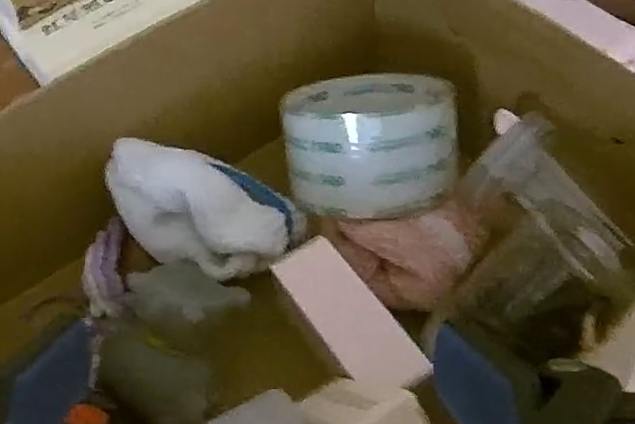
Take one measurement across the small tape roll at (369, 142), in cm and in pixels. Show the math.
True size ≈ 7.7 cm
Edges: (287, 152), (456, 140)
Size in pixels = √((456 − 287)² + (152 − 140)²) = 169 px
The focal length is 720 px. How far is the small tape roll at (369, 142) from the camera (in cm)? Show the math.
Depth = focal length × true size ÷ size in pixels = 720 × 7.7 ÷ 169 = 32.8 cm
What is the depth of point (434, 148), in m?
0.311
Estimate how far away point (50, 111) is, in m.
0.303
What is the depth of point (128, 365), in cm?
27.9
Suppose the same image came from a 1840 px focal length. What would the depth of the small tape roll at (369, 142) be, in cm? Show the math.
Depth = focal length × true size ÷ size in pixels = 1840 × 7.7 ÷ 169 = 83.8 cm
